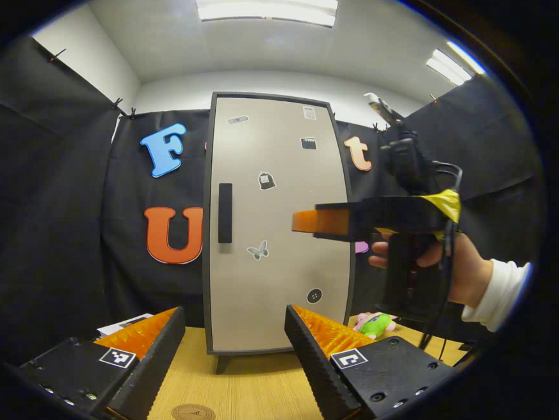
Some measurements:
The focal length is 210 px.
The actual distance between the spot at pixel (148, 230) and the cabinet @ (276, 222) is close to 0.638 m.
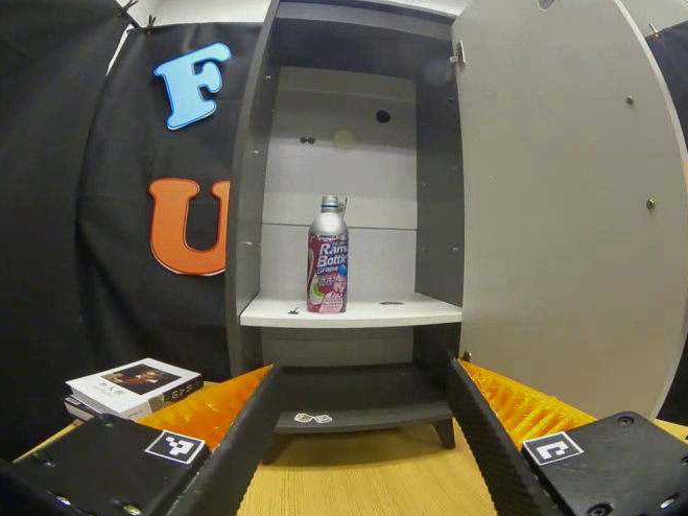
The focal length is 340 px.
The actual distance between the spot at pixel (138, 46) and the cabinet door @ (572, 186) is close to 1.313 m.
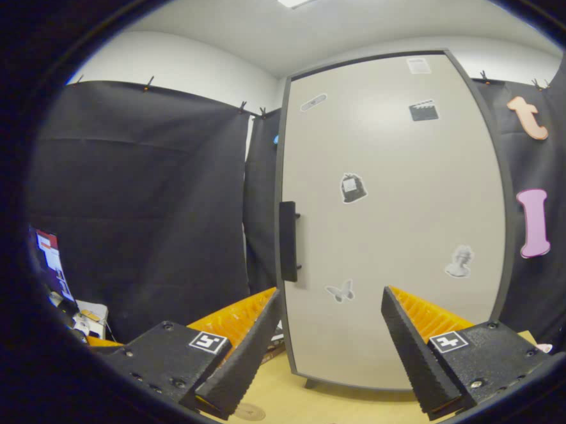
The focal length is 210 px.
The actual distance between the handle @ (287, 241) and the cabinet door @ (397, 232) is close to 0.179 m.
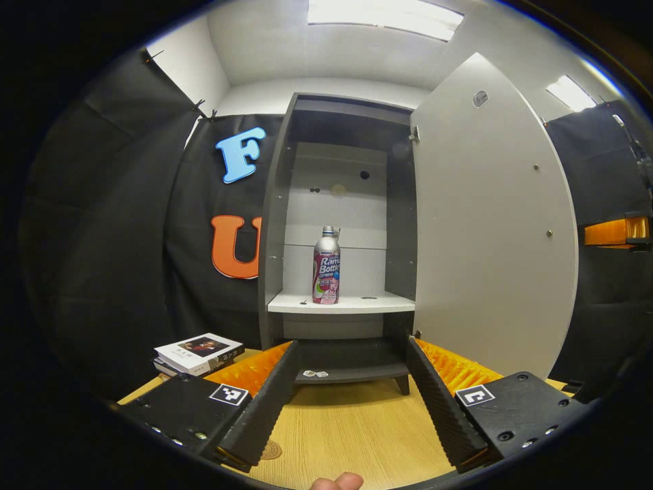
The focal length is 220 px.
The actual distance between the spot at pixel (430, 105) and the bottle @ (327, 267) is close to 0.540 m.
